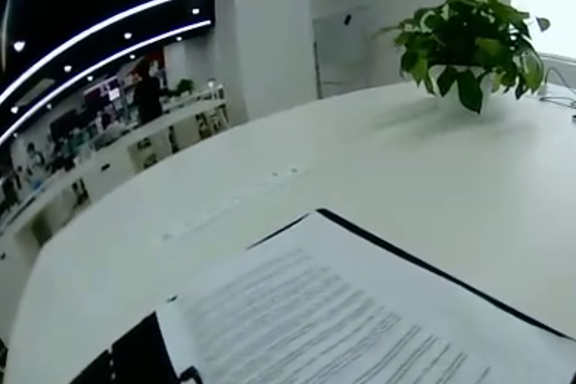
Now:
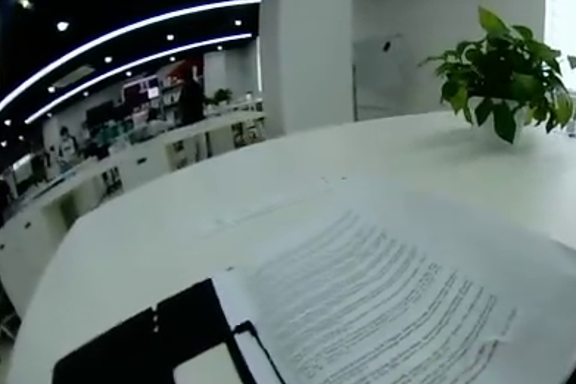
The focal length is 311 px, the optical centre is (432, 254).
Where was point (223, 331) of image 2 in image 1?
[170, 378]
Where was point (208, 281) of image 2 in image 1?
[153, 316]
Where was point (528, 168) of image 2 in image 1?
[498, 139]
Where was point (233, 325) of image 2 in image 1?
[179, 372]
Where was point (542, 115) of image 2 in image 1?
[511, 80]
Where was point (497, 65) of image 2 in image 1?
[460, 31]
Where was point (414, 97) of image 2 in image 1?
[379, 67]
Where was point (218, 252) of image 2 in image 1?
[169, 272]
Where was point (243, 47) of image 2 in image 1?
[203, 35]
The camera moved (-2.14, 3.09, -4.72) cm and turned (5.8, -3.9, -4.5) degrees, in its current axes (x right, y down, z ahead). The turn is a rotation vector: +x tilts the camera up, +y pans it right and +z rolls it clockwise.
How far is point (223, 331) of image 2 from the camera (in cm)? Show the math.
In image 1: (170, 378)
Lens distortion: too large to triangulate
Depth by eye ≈ 21.6 cm
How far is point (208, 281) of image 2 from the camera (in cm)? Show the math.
In image 1: (153, 316)
Lens distortion: too large to triangulate
Depth by eye ≈ 26.7 cm
